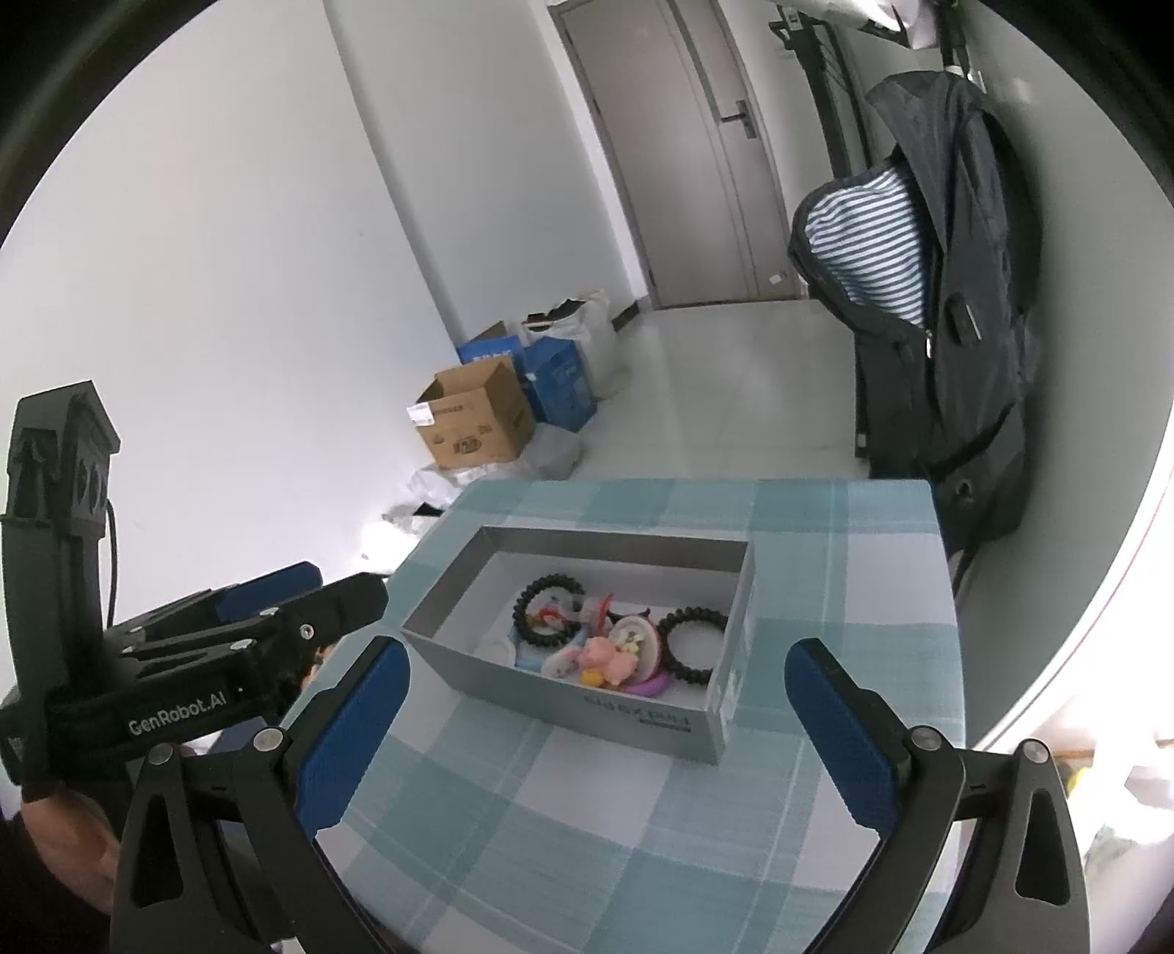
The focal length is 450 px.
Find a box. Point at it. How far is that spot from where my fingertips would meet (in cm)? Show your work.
Where the fingertips would meet: at (602, 633), depth ≈ 12.9 cm
Box: at (475, 415), depth ≈ 107.0 cm
Forward = object depth - fingertip depth = 107.0 - 12.9 = 94.1 cm
Right of the fingertips ≈ -30.6 cm
Down from the fingertips ≈ -26.5 cm
Straight-line distance = √(forward² + right² + down²) = √(94.1² + (-30.6)² + (-26.5)²) = 102.4 cm
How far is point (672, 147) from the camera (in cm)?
171.0
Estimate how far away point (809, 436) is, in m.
1.077
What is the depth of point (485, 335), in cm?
137.9
